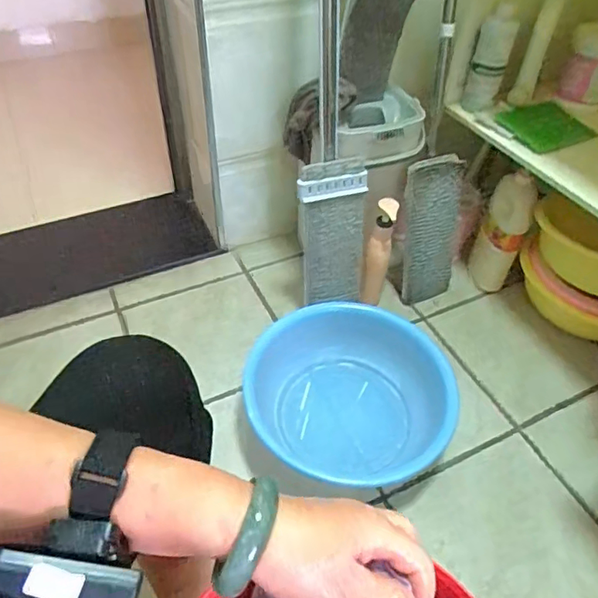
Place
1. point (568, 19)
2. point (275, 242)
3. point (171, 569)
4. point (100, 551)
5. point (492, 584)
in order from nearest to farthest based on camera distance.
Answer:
point (100, 551), point (171, 569), point (492, 584), point (568, 19), point (275, 242)

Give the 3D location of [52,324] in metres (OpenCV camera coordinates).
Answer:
(-0.512, 0.054, 1.069)

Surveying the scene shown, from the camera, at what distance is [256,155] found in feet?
3.630

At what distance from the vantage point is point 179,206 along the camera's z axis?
1383 millimetres

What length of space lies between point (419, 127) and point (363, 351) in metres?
0.449

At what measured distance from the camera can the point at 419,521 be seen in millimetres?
844

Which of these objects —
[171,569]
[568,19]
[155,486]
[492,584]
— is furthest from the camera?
[568,19]

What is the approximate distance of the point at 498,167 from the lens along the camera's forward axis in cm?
142.5

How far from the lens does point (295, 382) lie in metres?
1.017

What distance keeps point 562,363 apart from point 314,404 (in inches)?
20.91

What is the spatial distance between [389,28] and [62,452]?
92.8cm

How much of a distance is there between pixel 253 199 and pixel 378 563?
99.0 centimetres

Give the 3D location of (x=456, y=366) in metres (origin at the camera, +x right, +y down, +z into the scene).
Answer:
(0.327, 0.140, 1.064)

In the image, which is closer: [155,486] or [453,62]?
[155,486]

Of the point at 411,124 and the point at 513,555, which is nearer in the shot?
the point at 513,555

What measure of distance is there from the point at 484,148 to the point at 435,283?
39.5 centimetres

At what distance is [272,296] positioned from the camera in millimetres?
1154

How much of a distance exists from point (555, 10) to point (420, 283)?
1.921ft

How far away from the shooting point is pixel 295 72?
107.6 cm

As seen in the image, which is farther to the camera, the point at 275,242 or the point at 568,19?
the point at 275,242

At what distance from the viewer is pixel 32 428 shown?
284 millimetres

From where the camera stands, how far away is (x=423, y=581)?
0.986 ft

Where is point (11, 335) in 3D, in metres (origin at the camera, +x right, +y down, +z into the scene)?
(-0.580, 0.074, 1.036)
